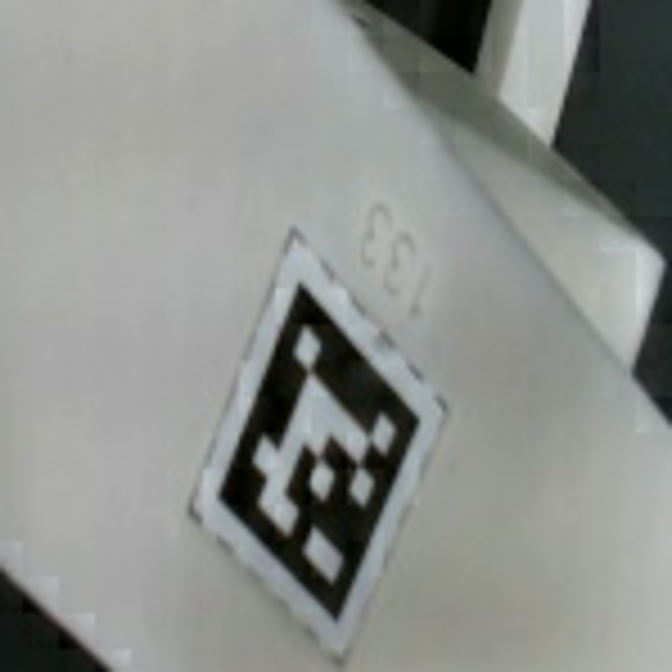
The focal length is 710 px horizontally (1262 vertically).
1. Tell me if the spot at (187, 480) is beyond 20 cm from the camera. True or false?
false
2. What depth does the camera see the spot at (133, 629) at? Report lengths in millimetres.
Roughly 94 mm.
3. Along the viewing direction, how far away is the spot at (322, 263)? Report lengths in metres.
Around 0.090 m.
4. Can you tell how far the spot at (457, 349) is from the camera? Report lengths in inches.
Around 3.7 in.
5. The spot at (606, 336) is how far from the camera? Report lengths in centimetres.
It's about 13.2 cm away.
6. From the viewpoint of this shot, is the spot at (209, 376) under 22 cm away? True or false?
true
